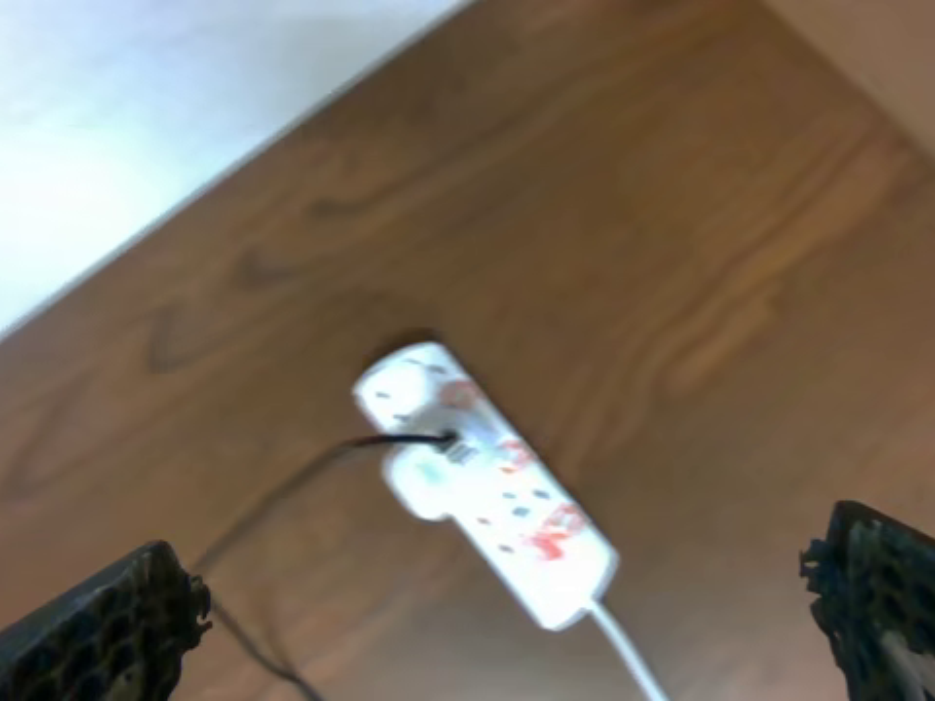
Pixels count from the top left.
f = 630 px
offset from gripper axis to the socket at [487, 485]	right 0.003 m, down 0.186 m
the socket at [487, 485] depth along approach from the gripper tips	0.271 m
